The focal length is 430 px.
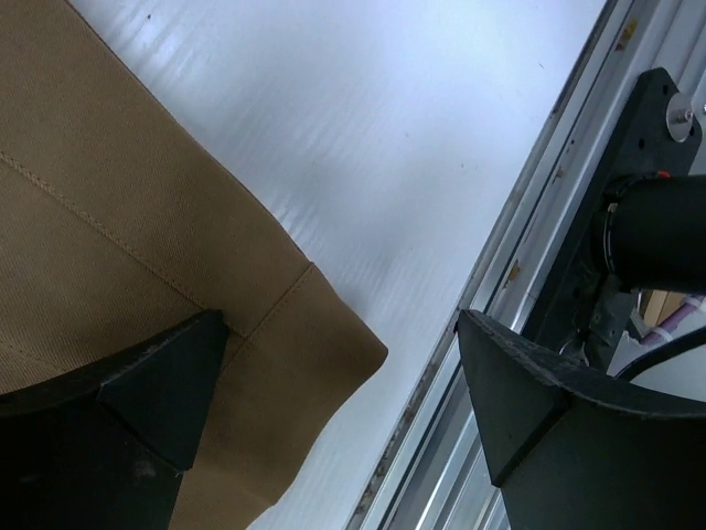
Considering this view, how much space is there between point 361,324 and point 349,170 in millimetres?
61

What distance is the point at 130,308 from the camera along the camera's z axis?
0.127 meters

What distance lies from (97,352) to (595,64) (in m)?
0.291

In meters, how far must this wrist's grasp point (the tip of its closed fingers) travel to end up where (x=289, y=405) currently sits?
0.038

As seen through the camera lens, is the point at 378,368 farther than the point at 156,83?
Yes

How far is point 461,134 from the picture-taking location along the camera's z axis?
0.198 m

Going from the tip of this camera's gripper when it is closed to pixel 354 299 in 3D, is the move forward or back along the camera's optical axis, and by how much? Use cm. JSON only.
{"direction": "forward", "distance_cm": 3.0}

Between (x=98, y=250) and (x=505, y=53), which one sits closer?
(x=98, y=250)

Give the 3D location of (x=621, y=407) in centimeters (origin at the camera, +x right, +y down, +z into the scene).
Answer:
(4.0, 2.0, 6.4)

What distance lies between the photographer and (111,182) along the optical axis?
12.2 cm

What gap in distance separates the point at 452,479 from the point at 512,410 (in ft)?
0.451

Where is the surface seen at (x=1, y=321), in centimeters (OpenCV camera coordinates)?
(-9.3, 1.3, 11.2)

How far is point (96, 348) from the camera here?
0.124 m

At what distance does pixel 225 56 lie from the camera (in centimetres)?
14.6

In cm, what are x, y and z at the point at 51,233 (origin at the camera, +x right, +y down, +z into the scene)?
(-8.3, -1.0, 11.6)

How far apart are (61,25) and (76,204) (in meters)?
0.048

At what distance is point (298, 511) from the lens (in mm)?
177

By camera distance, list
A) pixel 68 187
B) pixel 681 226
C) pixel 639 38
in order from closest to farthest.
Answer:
pixel 68 187, pixel 681 226, pixel 639 38

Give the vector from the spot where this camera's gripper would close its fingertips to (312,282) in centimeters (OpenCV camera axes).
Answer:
(-1.0, -1.2, 0.5)

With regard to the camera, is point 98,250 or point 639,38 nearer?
point 98,250

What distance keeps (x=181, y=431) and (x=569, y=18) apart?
0.856 feet

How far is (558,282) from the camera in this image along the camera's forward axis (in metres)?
0.231

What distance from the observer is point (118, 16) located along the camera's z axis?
0.130 meters

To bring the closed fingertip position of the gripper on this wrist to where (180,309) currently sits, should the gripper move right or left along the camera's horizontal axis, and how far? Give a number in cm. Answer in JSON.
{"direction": "left", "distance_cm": 4.9}

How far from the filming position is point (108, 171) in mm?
121

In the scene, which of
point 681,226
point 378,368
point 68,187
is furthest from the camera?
point 681,226

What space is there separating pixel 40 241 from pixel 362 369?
11.3 centimetres
